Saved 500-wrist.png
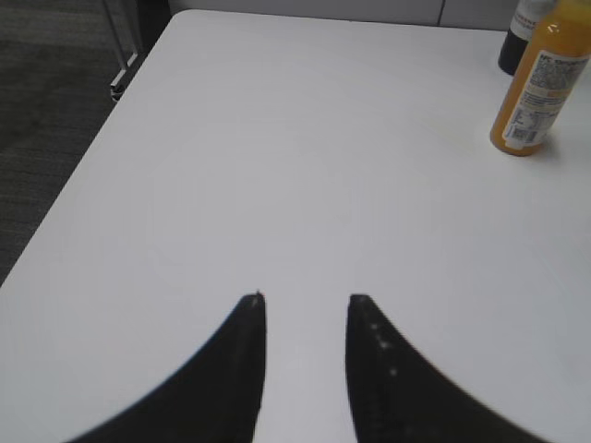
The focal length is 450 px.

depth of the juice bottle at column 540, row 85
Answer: 16.5 in
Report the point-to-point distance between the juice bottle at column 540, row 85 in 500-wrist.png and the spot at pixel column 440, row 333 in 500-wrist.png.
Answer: 9.7 in
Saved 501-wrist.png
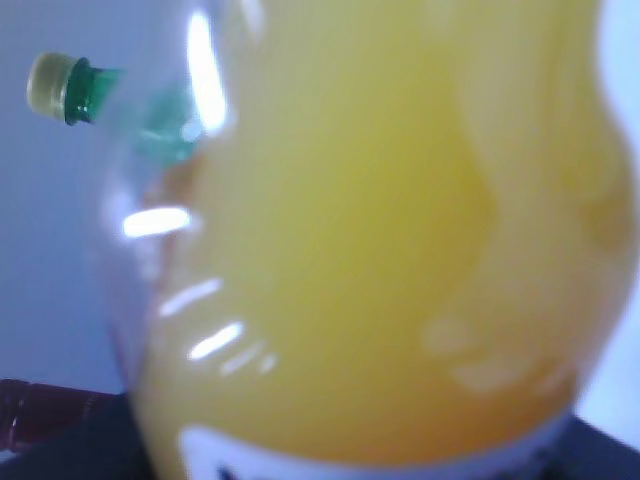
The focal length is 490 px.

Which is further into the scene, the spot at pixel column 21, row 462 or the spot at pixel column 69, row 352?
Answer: The spot at pixel column 69, row 352
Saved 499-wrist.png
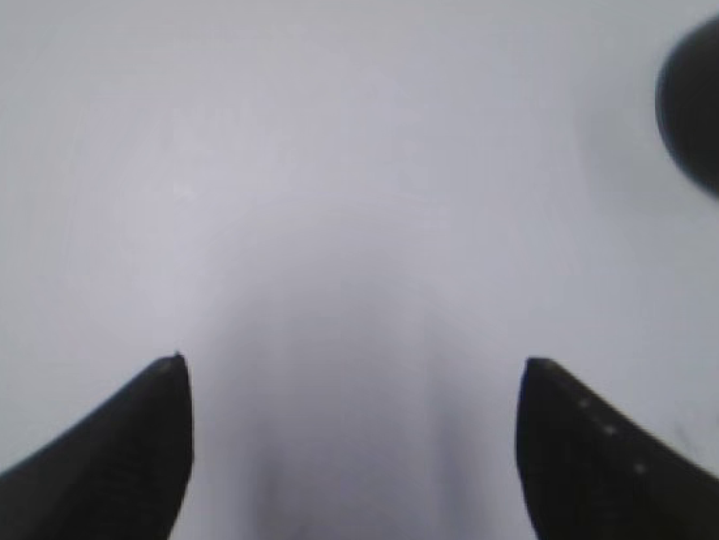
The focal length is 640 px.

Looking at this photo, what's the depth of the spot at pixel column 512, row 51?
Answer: 11.2 in
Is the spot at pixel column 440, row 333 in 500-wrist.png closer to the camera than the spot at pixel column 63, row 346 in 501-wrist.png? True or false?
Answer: False
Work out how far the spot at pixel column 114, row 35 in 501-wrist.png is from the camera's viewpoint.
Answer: 10.6 in
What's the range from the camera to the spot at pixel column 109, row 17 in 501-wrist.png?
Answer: 10.7 in
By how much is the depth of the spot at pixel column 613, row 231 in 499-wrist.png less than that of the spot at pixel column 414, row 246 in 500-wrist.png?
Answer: 5.3 in
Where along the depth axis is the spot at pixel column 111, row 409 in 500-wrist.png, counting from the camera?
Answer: 13.2 in
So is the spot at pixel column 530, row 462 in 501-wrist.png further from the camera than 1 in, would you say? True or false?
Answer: True
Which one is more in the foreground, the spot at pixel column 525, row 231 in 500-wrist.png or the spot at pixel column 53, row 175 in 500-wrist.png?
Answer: The spot at pixel column 525, row 231 in 500-wrist.png
